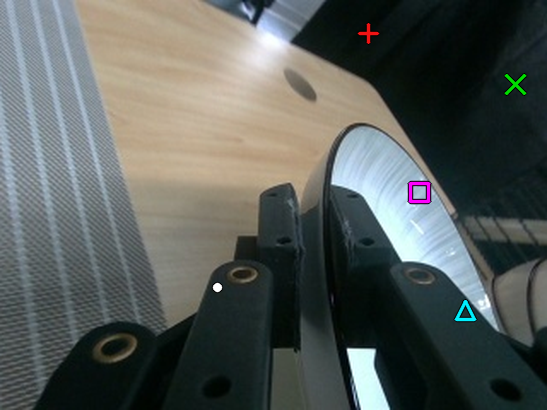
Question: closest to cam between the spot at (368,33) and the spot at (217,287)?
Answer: The nearer one is the spot at (217,287).

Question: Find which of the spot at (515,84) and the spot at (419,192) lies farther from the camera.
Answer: The spot at (515,84) is farther.

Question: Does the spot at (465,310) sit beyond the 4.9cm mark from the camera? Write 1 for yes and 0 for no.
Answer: 1

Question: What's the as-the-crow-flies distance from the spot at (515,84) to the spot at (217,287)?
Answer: That's roughly 140.7cm.

